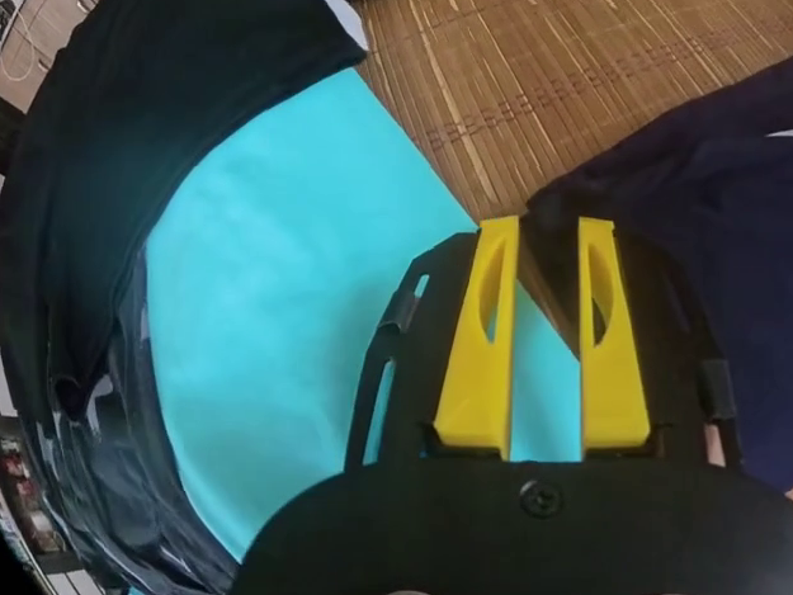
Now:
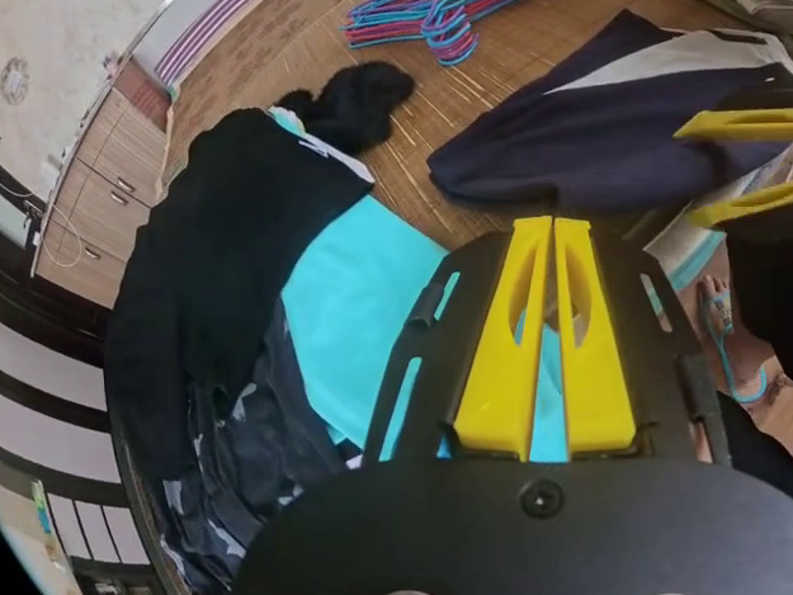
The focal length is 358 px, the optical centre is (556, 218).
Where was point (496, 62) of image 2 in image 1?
out of view
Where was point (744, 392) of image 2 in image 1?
hidden
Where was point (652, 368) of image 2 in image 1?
on the gripper
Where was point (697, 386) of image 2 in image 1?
on the gripper
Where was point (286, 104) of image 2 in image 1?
out of view
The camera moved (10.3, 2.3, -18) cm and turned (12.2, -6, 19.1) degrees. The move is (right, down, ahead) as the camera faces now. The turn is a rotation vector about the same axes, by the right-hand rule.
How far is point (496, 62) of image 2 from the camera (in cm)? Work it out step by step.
Match in image 1: out of view, so can't triangulate
Depth ≈ 50.3 cm
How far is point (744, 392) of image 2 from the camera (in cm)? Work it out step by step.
Match in image 1: hidden, so can't triangulate
Depth ≈ 73.3 cm
